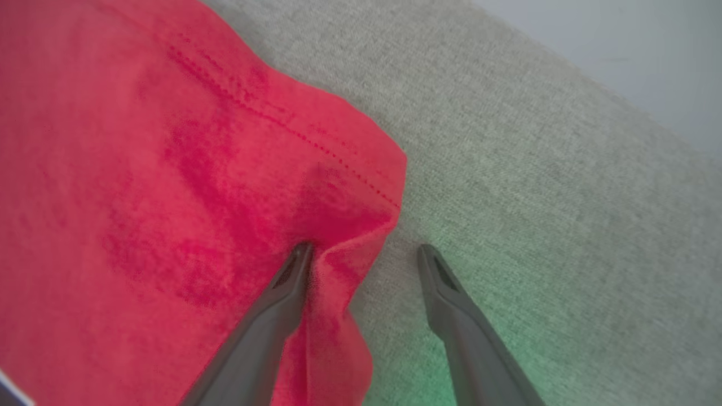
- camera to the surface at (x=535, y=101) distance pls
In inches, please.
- 4.4 in.
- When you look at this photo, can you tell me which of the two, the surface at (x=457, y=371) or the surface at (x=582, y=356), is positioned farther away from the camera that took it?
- The surface at (x=582, y=356).
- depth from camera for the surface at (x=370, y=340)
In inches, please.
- 4.0 in.
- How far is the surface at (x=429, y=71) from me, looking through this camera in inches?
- 4.5 in.
